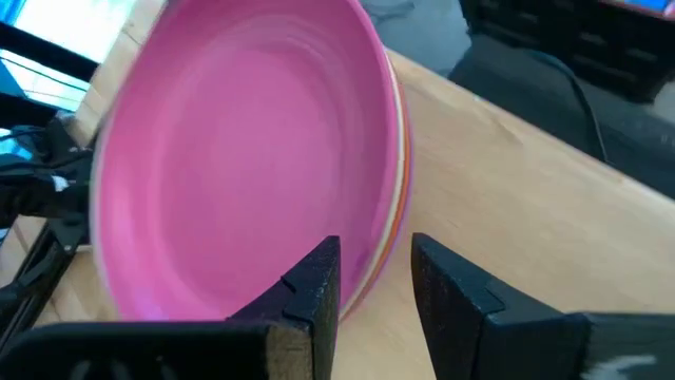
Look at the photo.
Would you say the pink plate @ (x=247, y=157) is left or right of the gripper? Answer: left
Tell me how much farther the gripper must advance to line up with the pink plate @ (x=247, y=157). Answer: 117 millimetres
